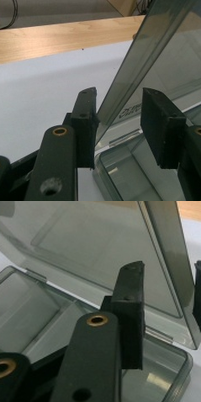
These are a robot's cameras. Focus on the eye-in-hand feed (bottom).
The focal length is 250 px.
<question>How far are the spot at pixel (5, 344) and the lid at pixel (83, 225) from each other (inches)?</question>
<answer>Somewhere around 5.8 in.</answer>
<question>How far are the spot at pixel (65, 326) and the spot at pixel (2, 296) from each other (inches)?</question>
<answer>Somewhere around 3.6 in.</answer>
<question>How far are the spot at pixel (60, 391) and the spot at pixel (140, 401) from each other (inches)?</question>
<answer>Somewhere around 5.4 in.</answer>
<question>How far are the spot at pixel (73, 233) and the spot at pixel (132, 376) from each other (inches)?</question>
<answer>Somewhere around 4.4 in.</answer>
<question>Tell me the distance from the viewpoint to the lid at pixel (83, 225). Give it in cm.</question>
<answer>Looks like 11.5 cm.</answer>
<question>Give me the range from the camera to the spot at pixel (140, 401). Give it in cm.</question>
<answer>It's roughly 17.4 cm from the lens.</answer>
